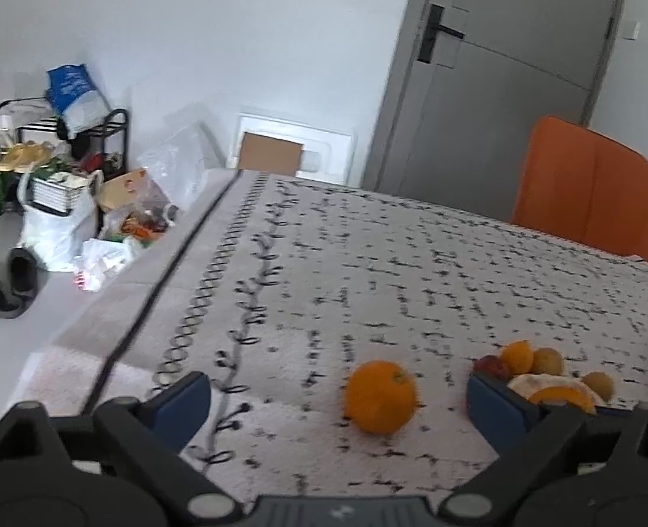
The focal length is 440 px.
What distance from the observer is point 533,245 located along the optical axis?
0.506m

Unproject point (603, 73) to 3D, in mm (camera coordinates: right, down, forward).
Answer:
(1174, -816, 1468)

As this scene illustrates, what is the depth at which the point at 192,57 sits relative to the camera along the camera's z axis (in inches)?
60.71

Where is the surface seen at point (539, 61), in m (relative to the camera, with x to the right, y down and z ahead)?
(0.860, -0.823, 1.492)

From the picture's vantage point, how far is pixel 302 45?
152.3 centimetres

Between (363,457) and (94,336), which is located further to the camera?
(94,336)

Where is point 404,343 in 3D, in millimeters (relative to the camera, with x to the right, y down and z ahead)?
(52, 52, 280)

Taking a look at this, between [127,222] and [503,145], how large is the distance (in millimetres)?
1525

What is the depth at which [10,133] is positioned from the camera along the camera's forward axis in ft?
4.927

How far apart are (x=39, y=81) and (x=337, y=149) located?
4.557 ft

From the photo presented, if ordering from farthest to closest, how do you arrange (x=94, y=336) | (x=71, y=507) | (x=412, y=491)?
(x=94, y=336) → (x=412, y=491) → (x=71, y=507)

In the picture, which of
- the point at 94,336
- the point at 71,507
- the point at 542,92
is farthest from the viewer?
the point at 542,92

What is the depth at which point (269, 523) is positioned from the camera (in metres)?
0.055

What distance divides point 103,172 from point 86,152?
0.133 metres

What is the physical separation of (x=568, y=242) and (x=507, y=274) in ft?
0.715

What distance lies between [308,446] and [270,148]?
157.7 centimetres

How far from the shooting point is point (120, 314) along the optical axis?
0.833 feet

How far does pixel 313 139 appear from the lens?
1679 millimetres

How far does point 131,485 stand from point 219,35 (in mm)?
1749

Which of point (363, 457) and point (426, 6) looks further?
point (426, 6)

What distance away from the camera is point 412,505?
0.058 m

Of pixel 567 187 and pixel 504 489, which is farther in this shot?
pixel 567 187

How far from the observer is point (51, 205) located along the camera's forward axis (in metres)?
1.366
